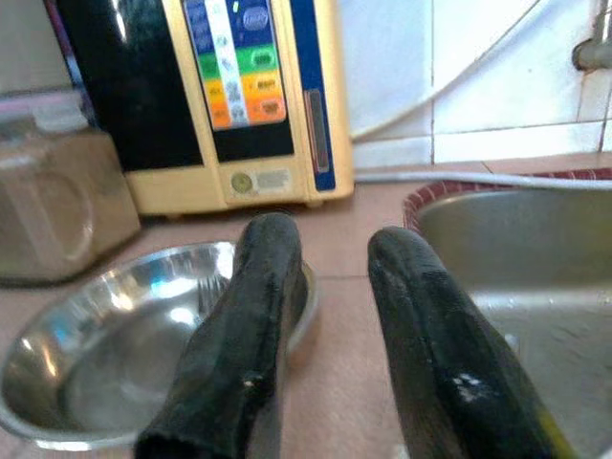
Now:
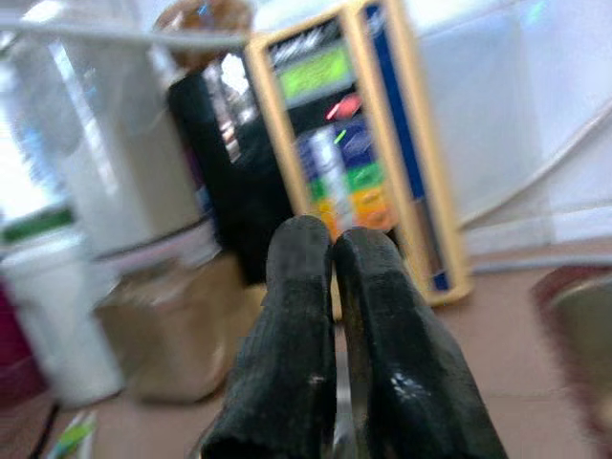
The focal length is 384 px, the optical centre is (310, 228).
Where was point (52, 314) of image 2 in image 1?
out of view
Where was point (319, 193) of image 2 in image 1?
[212, 70]
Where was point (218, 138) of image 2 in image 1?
out of view
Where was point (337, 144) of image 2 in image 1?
[235, 14]
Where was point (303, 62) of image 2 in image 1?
out of view
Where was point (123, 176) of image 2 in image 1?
out of view
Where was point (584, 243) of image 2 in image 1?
[459, 165]
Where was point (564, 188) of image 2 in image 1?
[451, 112]
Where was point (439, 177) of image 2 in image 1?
[336, 70]
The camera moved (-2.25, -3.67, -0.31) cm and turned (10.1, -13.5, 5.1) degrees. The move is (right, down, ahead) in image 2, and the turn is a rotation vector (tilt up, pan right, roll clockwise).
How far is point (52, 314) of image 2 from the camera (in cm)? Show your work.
Same point in image 1: out of view, so can't triangulate
Depth by eye ≈ 37.6 cm
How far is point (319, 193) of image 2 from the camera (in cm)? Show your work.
Same point in image 1: (212, 70)
Lens distortion: small
With the camera's turn undone = (212, 70) rotated by (-10.1, 13.5, -5.1) degrees = (298, 153)
Disparity in y = 153 − 193 = -40 px
Pixels from centre = 153 − 228 = -75 px
Depth = (focal length × move down − pixels from centre × move ahead) / disparity = (384 × (-3.67) − (-75) × (-0.31)) / (-40) = (-1409.28 − 23.25) / (-40) = -1432.53 / (-40) = 35.8 cm
